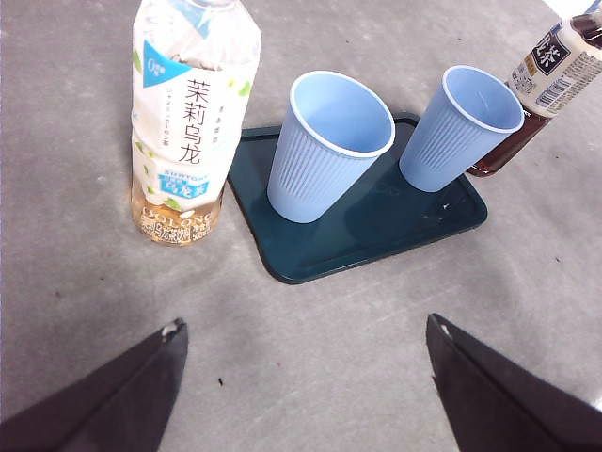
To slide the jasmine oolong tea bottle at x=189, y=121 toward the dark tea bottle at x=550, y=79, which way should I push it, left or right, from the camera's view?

Right.

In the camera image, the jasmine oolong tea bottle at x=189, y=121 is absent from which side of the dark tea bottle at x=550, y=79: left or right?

Right.

